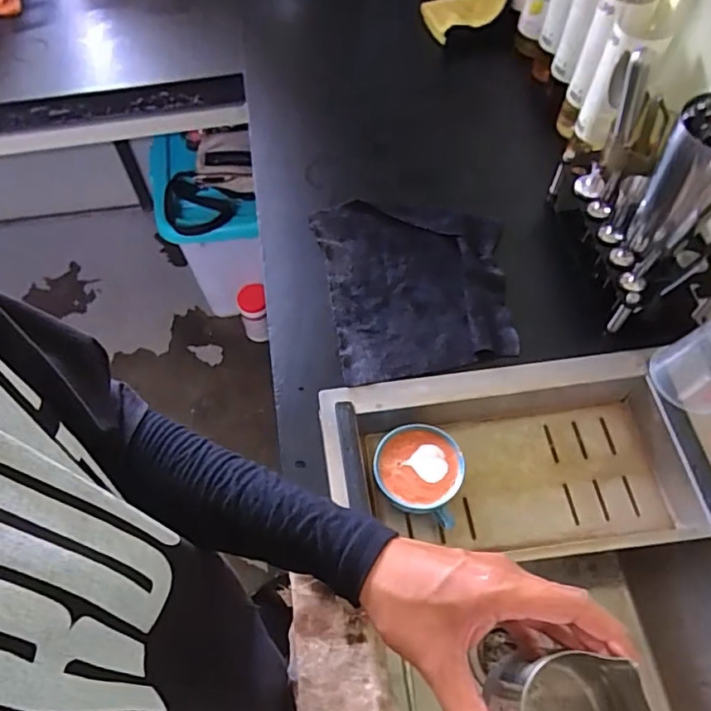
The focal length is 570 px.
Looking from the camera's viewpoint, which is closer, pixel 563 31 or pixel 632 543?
pixel 632 543

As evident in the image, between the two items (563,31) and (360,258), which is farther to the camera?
(563,31)

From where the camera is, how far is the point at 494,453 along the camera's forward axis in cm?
67.5

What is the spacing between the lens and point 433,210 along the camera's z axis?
79.9 centimetres

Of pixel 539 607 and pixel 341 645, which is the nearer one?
pixel 539 607

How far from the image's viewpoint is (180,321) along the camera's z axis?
1.820 m

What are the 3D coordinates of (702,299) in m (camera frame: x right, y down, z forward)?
(0.393, -0.060, 0.678)

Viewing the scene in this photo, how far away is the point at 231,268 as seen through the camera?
162.8cm

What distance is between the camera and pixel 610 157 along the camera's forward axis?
0.709 m

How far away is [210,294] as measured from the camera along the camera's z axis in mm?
1716

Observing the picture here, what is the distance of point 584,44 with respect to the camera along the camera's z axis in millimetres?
808

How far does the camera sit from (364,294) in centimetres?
73.9

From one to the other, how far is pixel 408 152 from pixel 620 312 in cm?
39.6

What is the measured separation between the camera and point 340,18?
1.158m

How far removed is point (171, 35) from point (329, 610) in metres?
0.992

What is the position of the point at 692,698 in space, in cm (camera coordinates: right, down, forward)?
(37.3, 38.5, 62.6)

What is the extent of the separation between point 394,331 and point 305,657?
1.248 ft

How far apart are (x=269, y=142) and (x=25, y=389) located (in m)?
0.692

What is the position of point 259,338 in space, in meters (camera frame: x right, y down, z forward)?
(-0.305, -0.045, 1.773)

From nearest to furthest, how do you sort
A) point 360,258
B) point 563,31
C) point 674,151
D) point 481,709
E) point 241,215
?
point 481,709 < point 674,151 < point 360,258 < point 563,31 < point 241,215

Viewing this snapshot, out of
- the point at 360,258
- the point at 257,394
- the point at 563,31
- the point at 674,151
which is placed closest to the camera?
the point at 674,151

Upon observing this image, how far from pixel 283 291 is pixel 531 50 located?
0.592m

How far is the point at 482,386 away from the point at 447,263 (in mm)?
175
